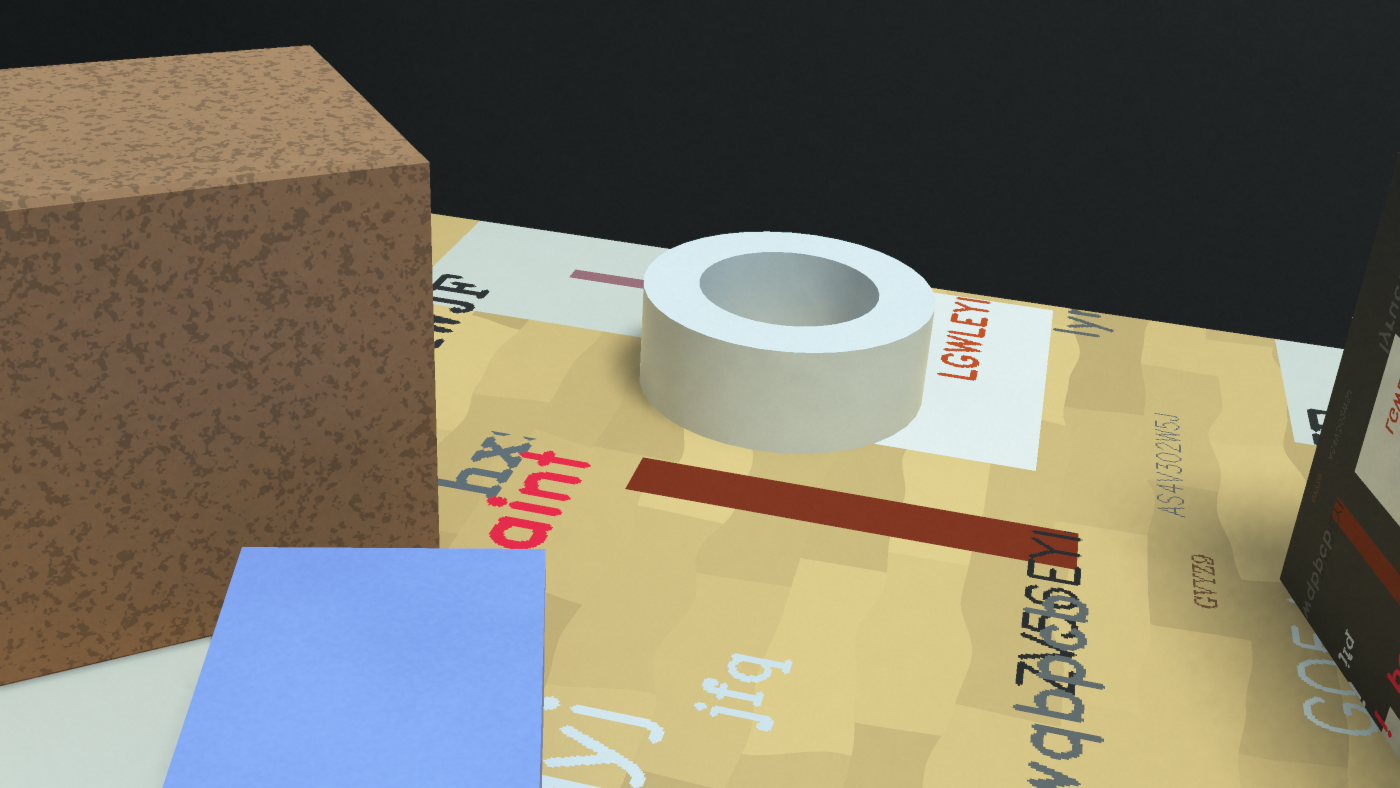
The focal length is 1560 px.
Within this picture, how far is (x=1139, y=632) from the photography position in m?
0.223

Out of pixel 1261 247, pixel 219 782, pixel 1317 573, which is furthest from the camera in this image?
pixel 1261 247

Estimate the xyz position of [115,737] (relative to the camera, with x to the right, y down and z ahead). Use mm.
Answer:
(-72, 42, 192)

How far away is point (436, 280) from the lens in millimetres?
317

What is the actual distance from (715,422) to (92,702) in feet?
0.357

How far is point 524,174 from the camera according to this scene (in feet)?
1.891

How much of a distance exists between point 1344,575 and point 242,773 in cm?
14.9

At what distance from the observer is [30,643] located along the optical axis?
198 mm

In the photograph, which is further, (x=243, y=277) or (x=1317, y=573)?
(x=1317, y=573)

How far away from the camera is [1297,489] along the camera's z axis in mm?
262

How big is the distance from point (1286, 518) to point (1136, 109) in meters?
0.287

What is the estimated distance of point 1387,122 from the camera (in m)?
0.496

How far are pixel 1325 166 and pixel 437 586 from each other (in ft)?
1.344

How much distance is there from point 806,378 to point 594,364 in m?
0.049

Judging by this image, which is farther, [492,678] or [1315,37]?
[1315,37]

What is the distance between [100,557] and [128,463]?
14 mm

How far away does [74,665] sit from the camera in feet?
0.663

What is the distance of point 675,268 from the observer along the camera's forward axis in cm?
28.1

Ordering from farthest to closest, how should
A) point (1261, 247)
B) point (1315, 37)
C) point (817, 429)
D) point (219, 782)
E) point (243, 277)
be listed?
point (1261, 247)
point (1315, 37)
point (817, 429)
point (243, 277)
point (219, 782)

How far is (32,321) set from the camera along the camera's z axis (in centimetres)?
18.0

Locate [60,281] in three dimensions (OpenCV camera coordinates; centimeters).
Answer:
(-7.3, -1.3, 17.9)

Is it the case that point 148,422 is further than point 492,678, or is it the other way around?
point 148,422

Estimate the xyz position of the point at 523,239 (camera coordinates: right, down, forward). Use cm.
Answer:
(-3.8, -3.3, 33.8)
